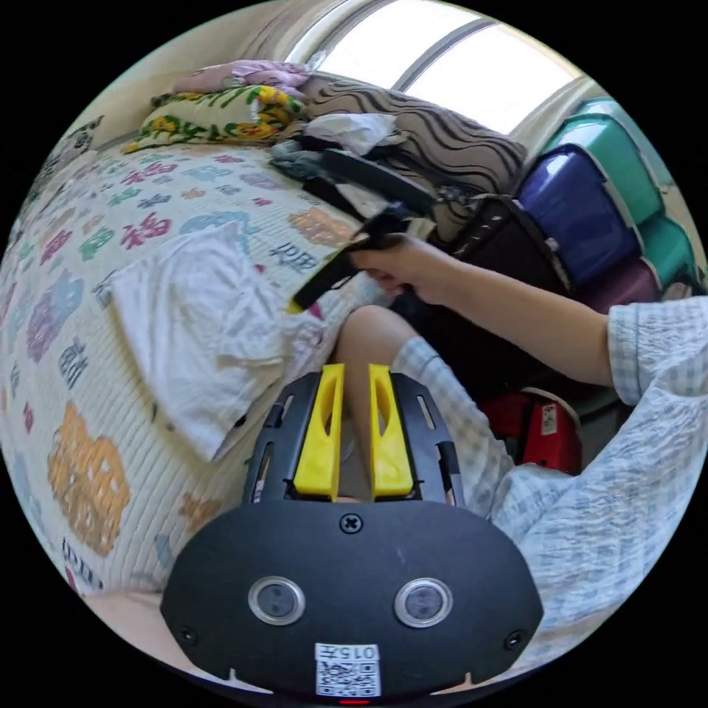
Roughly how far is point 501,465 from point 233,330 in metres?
0.37

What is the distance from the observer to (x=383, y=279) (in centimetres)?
23.0

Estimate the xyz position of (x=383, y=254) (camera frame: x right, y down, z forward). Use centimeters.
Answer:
(2.7, -11.1, 19.7)

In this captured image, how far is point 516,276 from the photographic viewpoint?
393 mm

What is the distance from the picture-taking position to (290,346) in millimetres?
261

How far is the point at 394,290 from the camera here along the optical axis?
23.9cm

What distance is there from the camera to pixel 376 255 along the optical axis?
0.20 metres

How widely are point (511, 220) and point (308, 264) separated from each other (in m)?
0.51

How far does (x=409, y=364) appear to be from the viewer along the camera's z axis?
0.850 feet

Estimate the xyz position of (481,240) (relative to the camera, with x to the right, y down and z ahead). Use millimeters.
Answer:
(336, -326, 444)

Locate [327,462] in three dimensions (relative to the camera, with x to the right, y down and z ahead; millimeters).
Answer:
(-11, 36, 68)

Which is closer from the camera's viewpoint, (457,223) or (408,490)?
(408,490)

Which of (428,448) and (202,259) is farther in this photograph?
(202,259)

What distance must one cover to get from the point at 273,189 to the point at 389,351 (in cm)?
53.6

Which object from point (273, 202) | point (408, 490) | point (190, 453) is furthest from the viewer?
point (273, 202)

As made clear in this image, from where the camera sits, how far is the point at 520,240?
35.9 centimetres

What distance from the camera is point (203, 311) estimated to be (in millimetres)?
215

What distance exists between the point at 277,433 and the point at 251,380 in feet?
0.56

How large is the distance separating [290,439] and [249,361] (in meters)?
0.18

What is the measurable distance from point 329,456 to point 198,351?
21.9 centimetres

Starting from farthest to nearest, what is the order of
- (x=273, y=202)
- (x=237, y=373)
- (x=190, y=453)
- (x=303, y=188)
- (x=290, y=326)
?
(x=303, y=188) → (x=273, y=202) → (x=290, y=326) → (x=237, y=373) → (x=190, y=453)

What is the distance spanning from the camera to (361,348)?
293 millimetres

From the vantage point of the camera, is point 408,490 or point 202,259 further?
point 202,259
